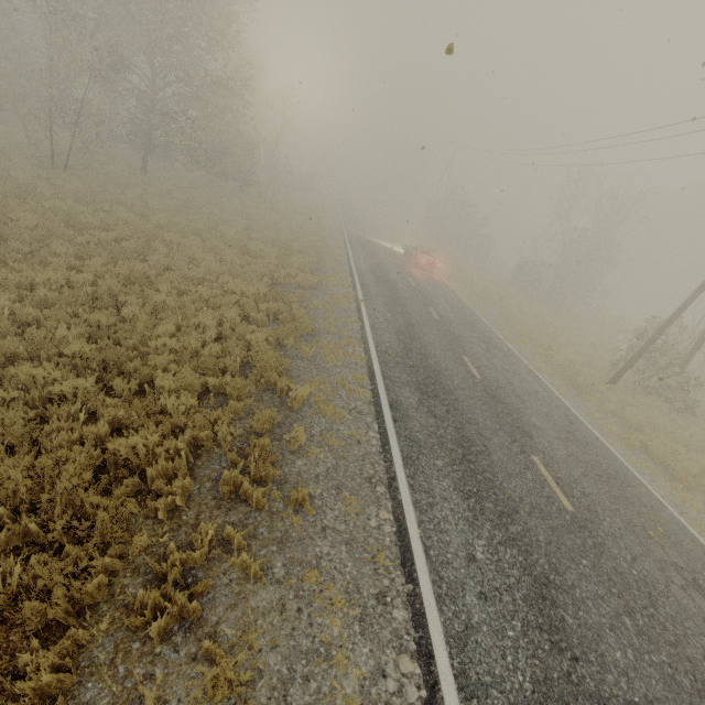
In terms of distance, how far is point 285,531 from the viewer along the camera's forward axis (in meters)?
5.09

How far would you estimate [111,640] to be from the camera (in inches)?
140

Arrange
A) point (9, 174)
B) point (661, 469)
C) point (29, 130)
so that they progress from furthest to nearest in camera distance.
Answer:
point (29, 130)
point (9, 174)
point (661, 469)

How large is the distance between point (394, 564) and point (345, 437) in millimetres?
2634

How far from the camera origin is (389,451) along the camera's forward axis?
23.5ft

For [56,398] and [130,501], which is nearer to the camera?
[130,501]

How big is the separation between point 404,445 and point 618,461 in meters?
6.88

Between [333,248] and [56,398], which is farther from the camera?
[333,248]

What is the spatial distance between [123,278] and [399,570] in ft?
31.7

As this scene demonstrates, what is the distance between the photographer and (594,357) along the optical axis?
19.8 metres

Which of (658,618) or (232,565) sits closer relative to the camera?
(232,565)

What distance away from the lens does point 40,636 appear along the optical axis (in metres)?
3.50

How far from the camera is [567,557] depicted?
236 inches

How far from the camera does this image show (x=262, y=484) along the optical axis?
18.6ft

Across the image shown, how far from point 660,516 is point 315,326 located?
9985 millimetres

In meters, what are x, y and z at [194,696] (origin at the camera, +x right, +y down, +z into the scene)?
(-1.38, 3.01, 3.08)

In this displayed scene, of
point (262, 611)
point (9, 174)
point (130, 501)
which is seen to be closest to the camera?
point (262, 611)

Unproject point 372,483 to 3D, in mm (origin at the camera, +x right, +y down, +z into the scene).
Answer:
(370, 2372, 6406)

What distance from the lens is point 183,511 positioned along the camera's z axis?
16.1ft

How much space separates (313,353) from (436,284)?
592 inches

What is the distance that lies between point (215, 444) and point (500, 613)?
498cm
